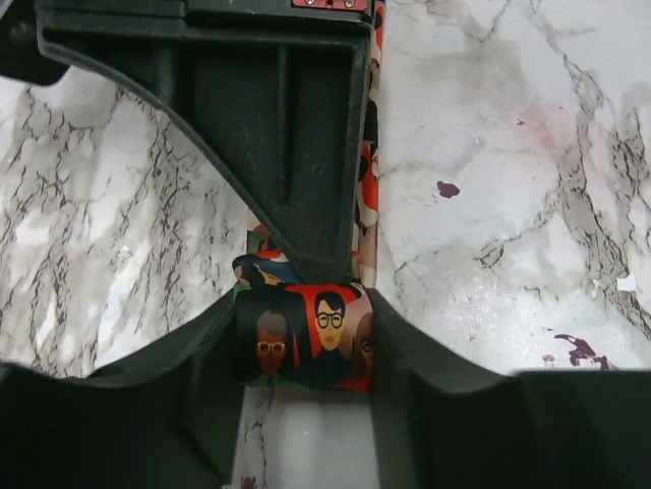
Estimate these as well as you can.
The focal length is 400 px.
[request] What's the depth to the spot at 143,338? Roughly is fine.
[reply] About 15 centimetres.
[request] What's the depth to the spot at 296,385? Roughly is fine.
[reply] About 12 centimetres.
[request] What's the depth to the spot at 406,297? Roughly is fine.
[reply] About 15 centimetres.
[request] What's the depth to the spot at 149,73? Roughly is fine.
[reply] About 12 centimetres.
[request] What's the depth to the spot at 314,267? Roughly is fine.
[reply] About 12 centimetres.
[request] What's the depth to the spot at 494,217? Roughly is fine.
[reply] About 16 centimetres.
